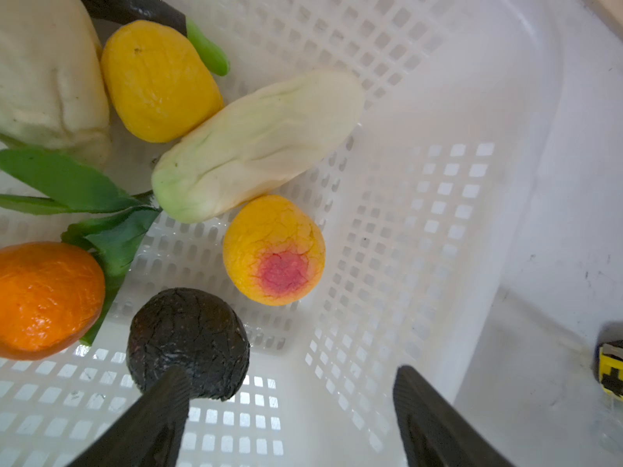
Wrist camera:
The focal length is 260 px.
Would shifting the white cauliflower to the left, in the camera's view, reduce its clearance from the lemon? no
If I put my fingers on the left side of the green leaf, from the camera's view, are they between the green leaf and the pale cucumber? no
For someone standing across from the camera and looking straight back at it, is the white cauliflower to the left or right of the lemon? right
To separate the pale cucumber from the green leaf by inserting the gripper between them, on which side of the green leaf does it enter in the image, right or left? right
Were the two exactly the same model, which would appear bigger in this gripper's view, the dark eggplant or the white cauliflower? the white cauliflower
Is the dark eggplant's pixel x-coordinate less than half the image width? yes
